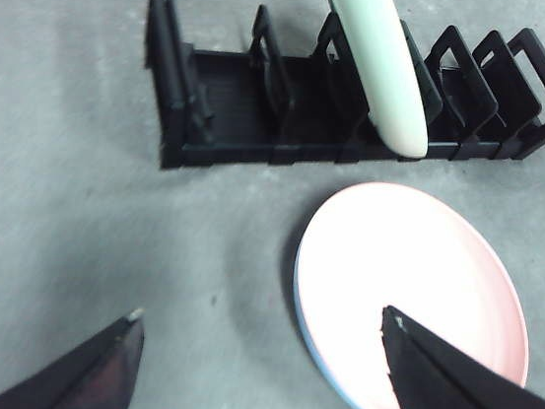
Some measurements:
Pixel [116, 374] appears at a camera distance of 10.2 centimeters.
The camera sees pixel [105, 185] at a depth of 33.5 centimeters.
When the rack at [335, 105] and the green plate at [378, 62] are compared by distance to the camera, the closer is the green plate.
